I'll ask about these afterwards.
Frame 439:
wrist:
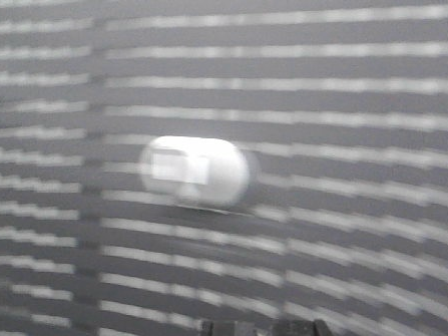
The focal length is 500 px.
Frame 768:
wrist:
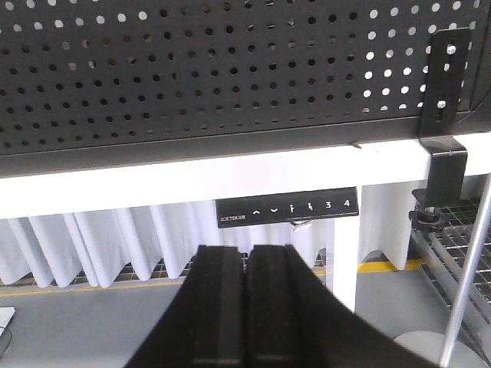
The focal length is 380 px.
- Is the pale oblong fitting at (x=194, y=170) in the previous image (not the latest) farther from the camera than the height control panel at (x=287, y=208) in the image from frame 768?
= No
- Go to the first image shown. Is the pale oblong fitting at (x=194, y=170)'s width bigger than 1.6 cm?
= Yes
